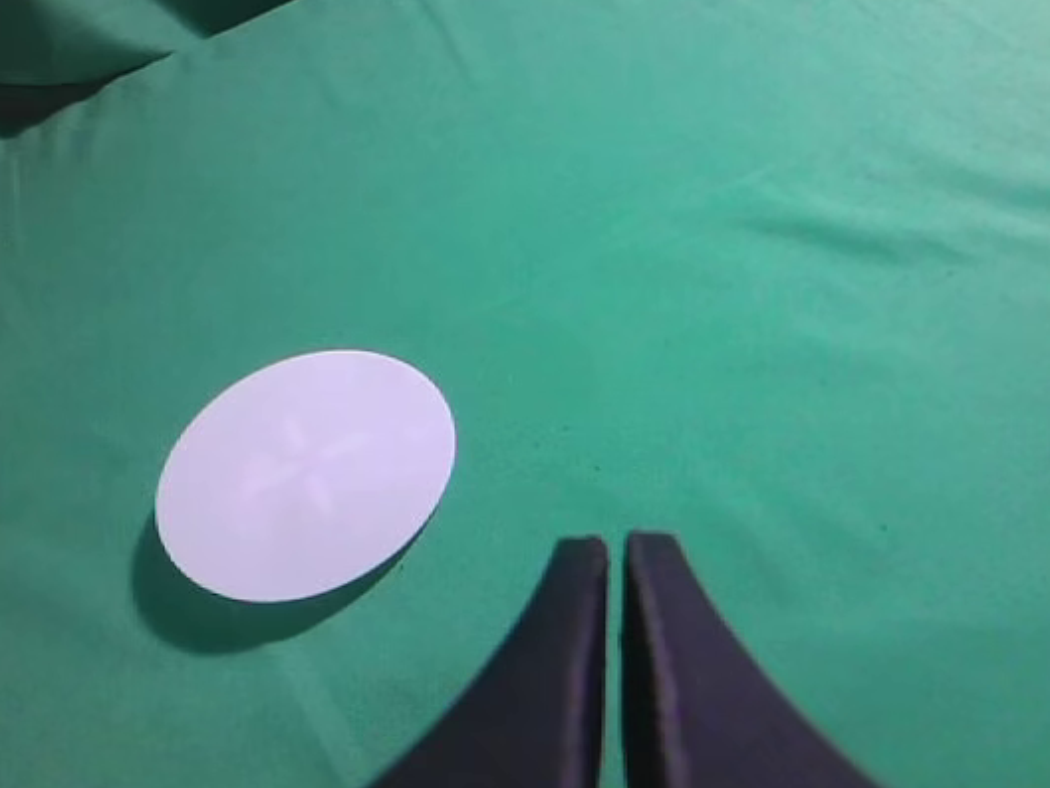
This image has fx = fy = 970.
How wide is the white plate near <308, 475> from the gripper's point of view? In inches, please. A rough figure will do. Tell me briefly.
In reality, the white plate near <308, 475> is 5in wide.
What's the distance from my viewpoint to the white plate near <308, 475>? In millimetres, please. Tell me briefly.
The camera is separated from the white plate near <308, 475> by 388mm.
